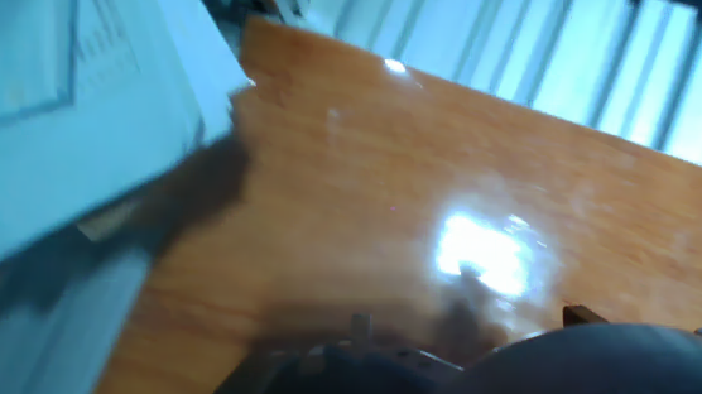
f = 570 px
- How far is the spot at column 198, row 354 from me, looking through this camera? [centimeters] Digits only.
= 37.2
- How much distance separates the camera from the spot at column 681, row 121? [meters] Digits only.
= 0.369
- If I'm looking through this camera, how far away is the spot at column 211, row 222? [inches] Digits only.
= 15.1
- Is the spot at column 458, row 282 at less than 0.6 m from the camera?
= yes
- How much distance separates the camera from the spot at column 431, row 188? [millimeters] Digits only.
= 375
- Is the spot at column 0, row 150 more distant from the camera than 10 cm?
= yes
